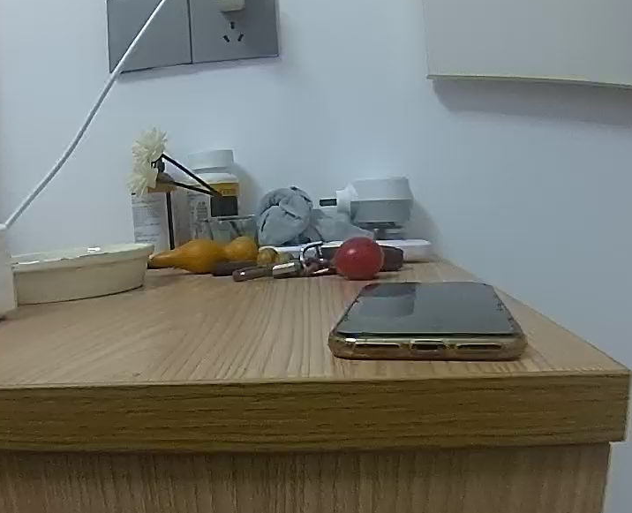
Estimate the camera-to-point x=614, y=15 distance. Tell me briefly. 23.1 inches or so.
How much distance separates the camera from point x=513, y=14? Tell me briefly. Maybe 23.5 inches.
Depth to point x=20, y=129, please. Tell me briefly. 25.2 inches.
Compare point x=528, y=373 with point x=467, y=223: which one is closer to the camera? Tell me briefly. point x=528, y=373
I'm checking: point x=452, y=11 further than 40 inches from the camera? no
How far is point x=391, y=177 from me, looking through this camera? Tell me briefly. 23.6 inches or so.
